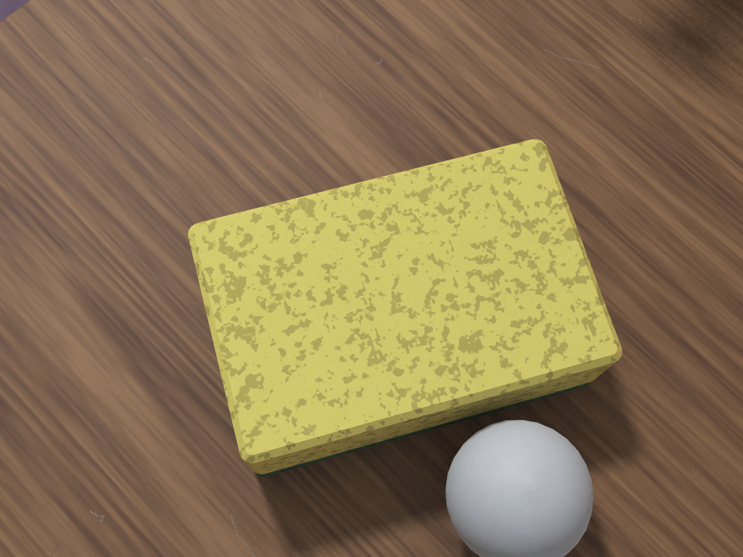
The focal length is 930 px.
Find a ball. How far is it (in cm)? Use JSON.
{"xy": [519, 492], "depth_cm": 25.2}
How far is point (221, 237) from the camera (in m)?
0.28
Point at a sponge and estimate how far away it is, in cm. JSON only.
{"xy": [400, 305], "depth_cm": 27.1}
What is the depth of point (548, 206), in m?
0.28
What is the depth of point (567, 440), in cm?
26.9
